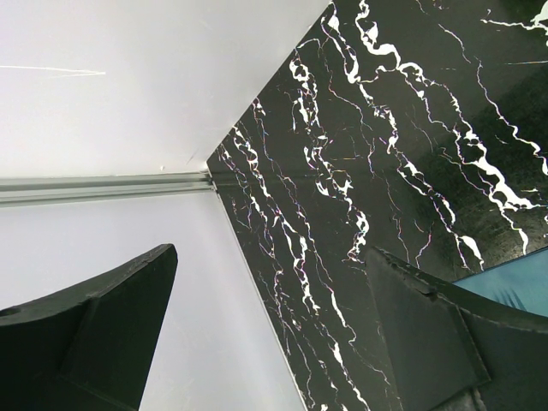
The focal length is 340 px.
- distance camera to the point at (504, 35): 11.8 inches
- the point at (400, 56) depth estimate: 14.4 inches
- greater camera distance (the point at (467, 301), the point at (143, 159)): the point at (143, 159)
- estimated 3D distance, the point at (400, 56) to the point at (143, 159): 16.5 inches
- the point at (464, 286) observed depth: 13.4 inches
